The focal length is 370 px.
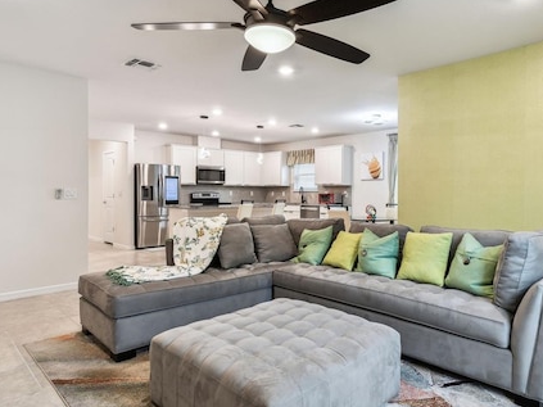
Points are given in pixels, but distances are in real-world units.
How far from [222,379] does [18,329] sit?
2699mm

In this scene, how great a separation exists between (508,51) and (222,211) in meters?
6.16

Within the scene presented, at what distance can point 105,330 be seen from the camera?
2861 mm

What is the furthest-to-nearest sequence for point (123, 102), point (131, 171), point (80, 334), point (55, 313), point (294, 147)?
point (294, 147) > point (131, 171) > point (123, 102) > point (55, 313) > point (80, 334)

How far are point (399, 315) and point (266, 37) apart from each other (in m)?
2.07

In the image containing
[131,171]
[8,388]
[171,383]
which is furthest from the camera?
[131,171]

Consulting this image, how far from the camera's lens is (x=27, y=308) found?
13.6ft

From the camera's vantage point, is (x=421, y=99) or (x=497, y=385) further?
(x=421, y=99)

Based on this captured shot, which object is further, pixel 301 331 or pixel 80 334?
pixel 80 334

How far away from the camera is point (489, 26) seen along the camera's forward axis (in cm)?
293

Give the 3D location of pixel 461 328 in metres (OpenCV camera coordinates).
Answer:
(1.17, 0.76, 2.21)

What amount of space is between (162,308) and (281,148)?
25.3 feet

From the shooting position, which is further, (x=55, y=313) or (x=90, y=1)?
(x=55, y=313)

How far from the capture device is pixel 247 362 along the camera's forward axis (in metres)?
1.74

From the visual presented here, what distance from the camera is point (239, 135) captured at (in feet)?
29.7

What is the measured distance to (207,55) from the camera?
153 inches

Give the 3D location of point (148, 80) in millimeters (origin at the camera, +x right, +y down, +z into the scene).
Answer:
(-1509, -1548, 4821)

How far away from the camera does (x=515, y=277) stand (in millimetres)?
2136

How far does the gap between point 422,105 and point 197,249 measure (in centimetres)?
298

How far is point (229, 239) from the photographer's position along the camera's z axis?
3.68m

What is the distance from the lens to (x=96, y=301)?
9.80 feet

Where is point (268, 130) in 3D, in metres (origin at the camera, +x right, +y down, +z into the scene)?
(-0.02, -1.61, 8.19)

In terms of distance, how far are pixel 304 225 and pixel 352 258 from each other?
2.98 feet
